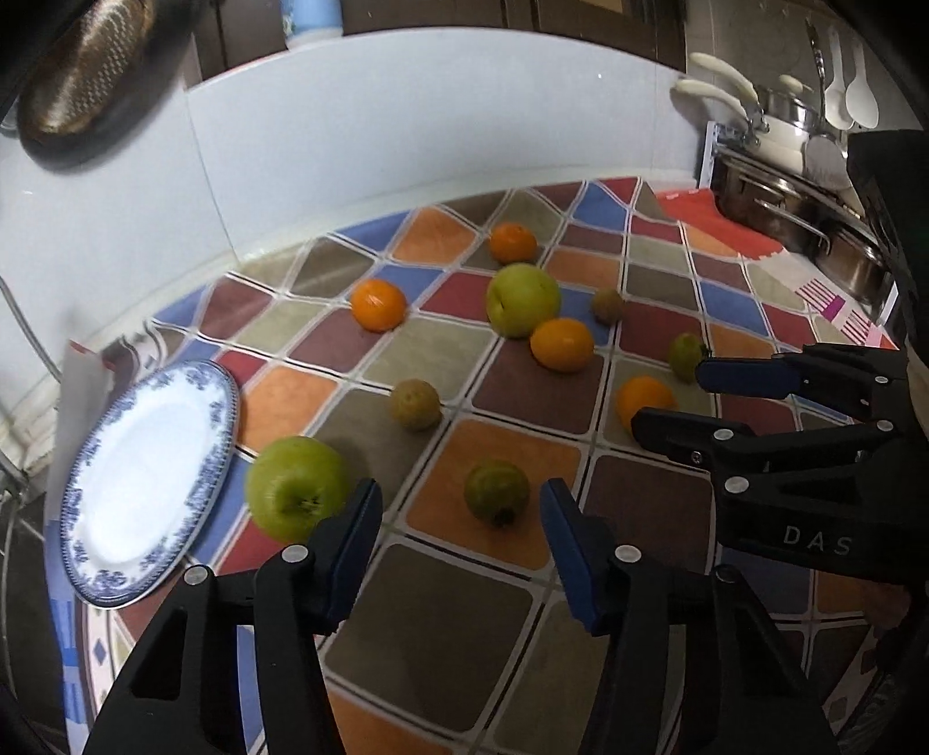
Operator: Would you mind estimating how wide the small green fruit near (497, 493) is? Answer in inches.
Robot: 1.1 inches
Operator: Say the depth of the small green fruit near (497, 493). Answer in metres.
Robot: 0.141 metres
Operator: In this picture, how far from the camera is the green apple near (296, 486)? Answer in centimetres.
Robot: 13.1 centimetres
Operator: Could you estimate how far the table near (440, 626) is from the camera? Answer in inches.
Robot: 4.9 inches
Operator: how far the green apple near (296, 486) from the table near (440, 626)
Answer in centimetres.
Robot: 8.2 centimetres
